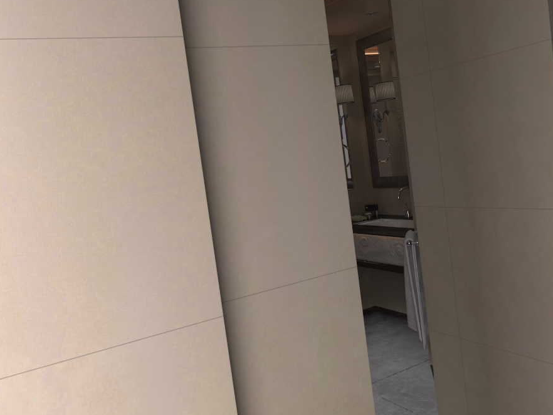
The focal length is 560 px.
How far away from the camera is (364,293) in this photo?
16.9ft

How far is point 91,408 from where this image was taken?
113cm

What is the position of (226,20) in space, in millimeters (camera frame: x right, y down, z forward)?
(-126, -471, 1390)

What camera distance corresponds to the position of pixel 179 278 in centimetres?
122

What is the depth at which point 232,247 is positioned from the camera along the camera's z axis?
4.62 ft

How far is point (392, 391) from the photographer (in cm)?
340

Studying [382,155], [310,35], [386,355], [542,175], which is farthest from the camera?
[382,155]

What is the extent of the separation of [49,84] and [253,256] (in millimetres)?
641

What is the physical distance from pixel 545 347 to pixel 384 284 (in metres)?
2.76

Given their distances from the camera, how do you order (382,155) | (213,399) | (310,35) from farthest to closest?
(382,155), (310,35), (213,399)

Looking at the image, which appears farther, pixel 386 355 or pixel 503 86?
pixel 386 355

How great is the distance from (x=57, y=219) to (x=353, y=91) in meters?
4.25

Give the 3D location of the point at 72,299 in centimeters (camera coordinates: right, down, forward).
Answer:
(-41, 18, 111)

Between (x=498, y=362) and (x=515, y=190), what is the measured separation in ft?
2.60

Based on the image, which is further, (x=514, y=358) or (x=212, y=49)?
(x=514, y=358)

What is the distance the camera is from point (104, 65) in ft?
3.72

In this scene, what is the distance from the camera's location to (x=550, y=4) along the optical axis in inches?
80.1

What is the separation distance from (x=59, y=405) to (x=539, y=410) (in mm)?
2034

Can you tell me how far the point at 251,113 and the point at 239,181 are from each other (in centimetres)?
18

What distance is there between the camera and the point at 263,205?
4.76ft

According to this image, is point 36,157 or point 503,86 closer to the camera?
point 36,157

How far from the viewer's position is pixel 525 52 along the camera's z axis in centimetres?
214

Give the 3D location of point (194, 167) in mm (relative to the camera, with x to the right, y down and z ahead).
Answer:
(-182, -90, 1234)
